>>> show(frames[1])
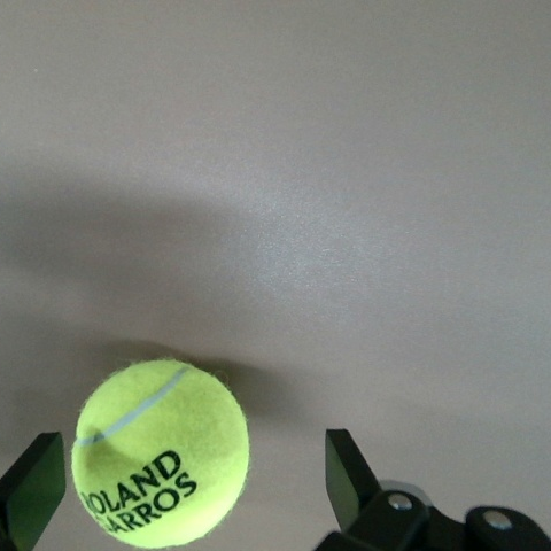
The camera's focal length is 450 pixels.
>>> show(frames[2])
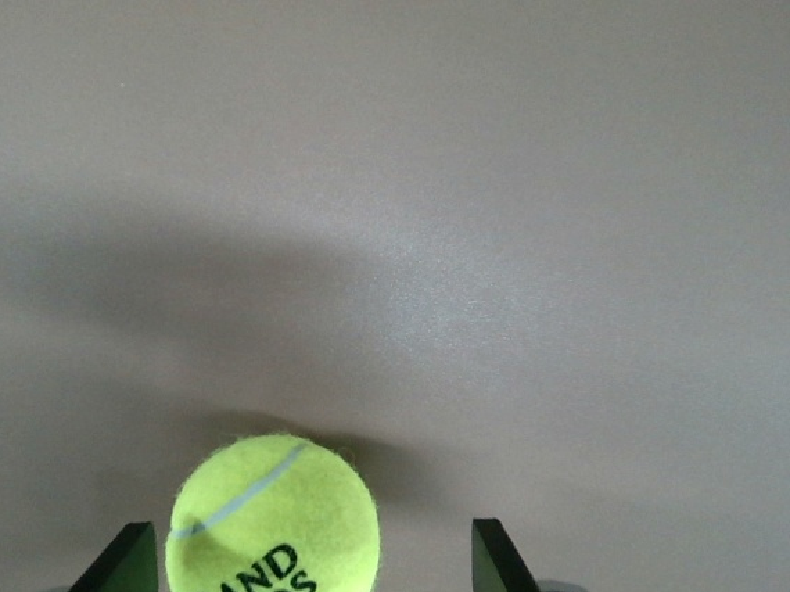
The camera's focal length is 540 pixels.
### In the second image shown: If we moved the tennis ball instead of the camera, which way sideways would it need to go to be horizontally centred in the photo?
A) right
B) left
A

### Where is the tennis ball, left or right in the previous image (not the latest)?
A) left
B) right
A

